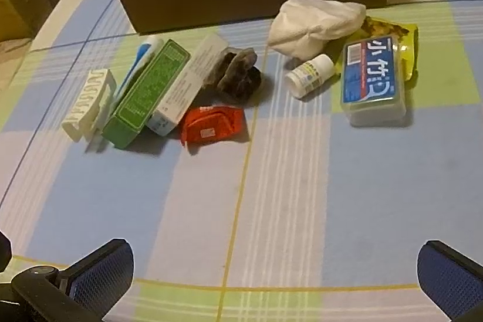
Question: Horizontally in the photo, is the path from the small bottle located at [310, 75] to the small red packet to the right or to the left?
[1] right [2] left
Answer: 2

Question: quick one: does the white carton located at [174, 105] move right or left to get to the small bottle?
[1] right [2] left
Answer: 1

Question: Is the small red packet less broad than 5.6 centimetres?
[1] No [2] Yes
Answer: 2

